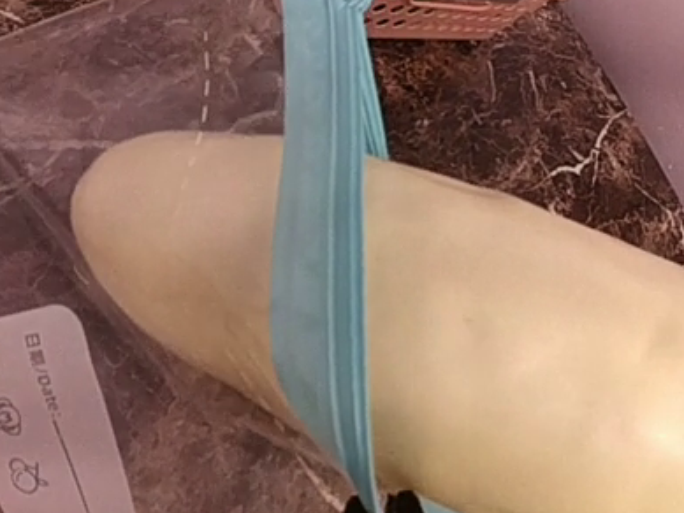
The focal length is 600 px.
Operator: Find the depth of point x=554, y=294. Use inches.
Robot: 3.7 inches
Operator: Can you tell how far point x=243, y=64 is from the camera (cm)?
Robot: 30.2 centimetres
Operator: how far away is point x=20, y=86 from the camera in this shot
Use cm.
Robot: 24.4 centimetres
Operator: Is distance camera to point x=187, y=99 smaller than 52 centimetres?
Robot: yes
